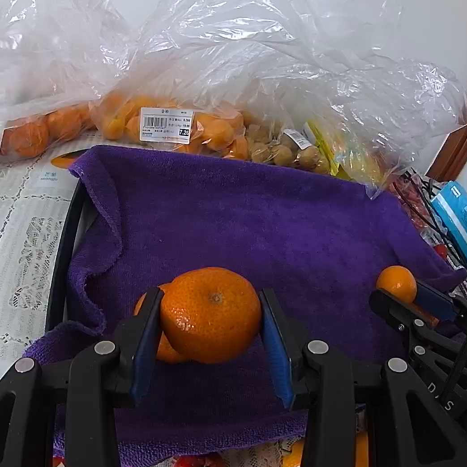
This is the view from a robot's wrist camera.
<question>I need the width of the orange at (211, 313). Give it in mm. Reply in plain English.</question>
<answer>The physical width of the orange at (211, 313) comes out to 38 mm.</answer>
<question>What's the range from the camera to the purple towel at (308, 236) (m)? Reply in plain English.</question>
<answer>The distance from the camera to the purple towel at (308, 236) is 0.243 m.</answer>
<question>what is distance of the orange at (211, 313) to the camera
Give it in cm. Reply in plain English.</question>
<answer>The camera sees the orange at (211, 313) at a depth of 9.4 cm.</answer>
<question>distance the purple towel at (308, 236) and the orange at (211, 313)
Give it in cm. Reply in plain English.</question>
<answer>distance from the purple towel at (308, 236) to the orange at (211, 313) is roughly 17.6 cm</answer>
